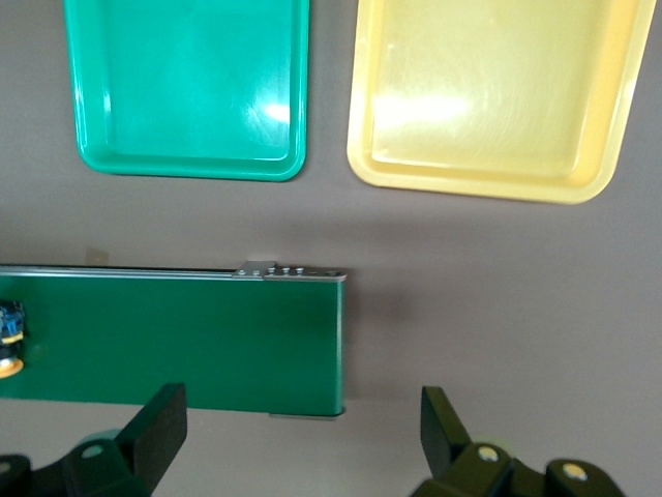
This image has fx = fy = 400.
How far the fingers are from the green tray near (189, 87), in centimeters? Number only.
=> 38.6
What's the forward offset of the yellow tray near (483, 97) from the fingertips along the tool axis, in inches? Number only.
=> 10.6
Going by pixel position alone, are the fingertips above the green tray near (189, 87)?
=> no
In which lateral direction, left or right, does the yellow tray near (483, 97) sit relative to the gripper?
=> right
